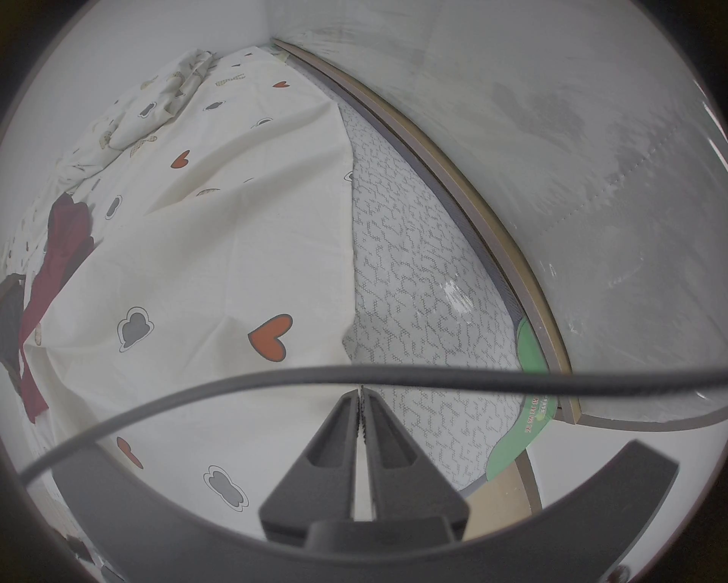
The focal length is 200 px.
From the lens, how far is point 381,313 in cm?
17.4

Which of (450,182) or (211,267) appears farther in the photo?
(450,182)

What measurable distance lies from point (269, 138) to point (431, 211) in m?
0.249

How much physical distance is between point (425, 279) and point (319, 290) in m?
0.103

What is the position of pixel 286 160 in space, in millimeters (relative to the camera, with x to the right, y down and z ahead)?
(-97, -166, 211)

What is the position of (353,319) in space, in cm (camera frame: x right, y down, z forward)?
(-0.9, 2.4, 16.8)

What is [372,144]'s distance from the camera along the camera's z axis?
0.238m

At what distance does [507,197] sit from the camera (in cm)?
15.3

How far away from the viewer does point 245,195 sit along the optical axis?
0.190 metres

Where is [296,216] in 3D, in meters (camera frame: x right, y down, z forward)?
(-0.068, -0.077, 0.189)

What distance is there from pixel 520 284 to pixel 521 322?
0.046 meters

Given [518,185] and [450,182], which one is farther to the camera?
[450,182]

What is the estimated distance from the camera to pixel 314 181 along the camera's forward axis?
0.205 meters

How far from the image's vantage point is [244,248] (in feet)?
0.567

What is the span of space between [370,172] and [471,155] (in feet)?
0.389

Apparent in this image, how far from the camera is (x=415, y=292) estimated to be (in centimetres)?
18.5

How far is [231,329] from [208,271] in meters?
0.065

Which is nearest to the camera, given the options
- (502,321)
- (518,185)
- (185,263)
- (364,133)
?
(518,185)

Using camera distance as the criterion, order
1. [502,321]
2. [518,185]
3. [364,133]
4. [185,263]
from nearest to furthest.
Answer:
[518,185]
[185,263]
[502,321]
[364,133]

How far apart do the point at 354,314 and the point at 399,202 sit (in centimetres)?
13.8

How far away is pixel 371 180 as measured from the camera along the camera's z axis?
0.704 feet

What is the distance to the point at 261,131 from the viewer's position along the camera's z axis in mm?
226

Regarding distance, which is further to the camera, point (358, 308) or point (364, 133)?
point (364, 133)
